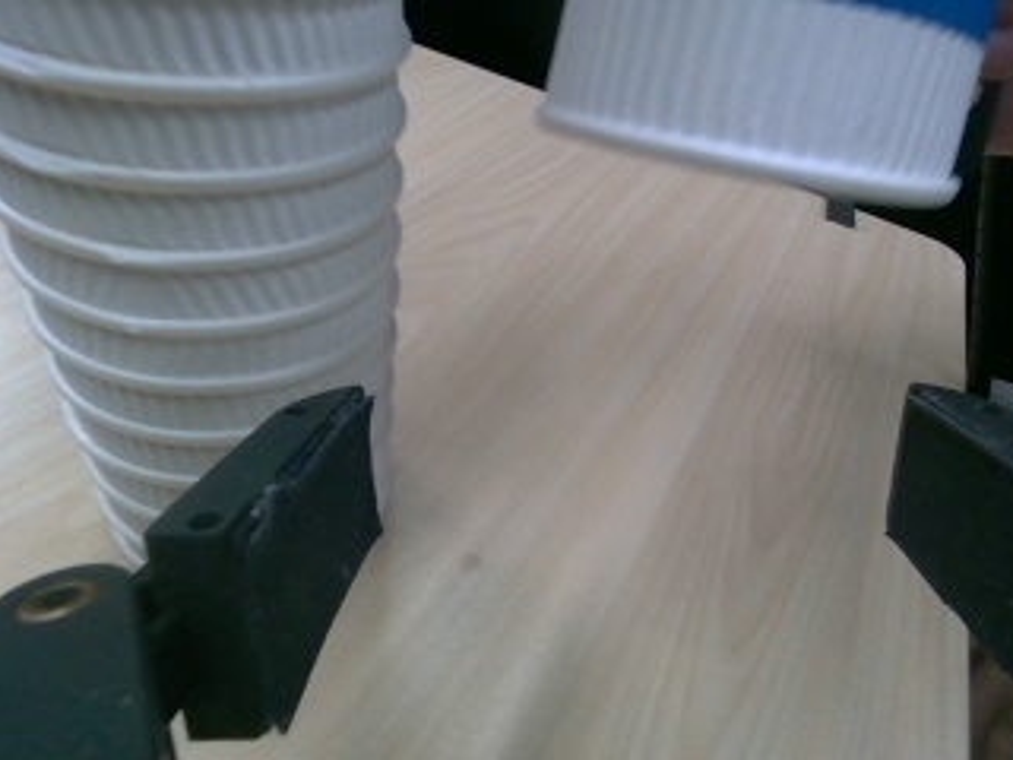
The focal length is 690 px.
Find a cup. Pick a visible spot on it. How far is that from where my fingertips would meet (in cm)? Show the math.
Where the fingertips would meet: pixel (625, 426), depth ≈ 11.4 cm
Cup: pixel (805, 93), depth ≈ 9.3 cm
Forward = object depth - fingertip depth = 9.3 - 11.4 = -2.1 cm
Right of the fingertips ≈ 2.3 cm
Down from the fingertips ≈ -4.7 cm
Total distance = √(forward² + right² + down²) = √((-2.1)² + 2.3² + (-4.7)²) = 5.6 cm
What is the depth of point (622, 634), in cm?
20.2
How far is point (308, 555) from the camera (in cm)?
7.5
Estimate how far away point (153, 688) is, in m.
0.051
